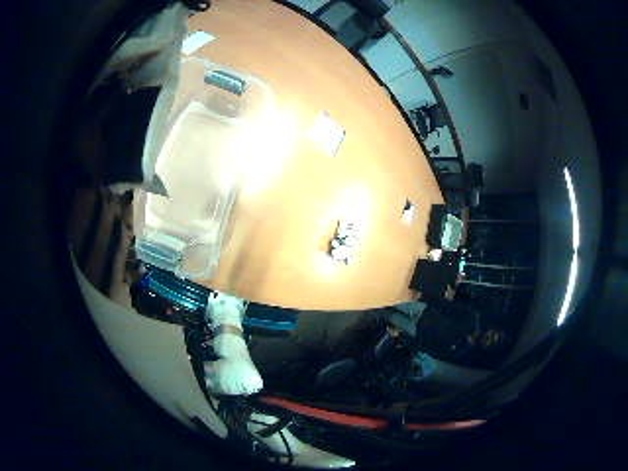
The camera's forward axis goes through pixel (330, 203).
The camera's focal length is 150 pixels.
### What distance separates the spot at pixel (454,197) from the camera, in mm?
2520

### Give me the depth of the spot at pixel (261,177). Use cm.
43.9

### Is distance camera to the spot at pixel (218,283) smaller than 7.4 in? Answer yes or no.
no

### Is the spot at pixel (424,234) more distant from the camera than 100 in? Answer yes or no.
no

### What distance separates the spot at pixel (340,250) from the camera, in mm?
557

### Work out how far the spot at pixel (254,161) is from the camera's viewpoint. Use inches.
16.7

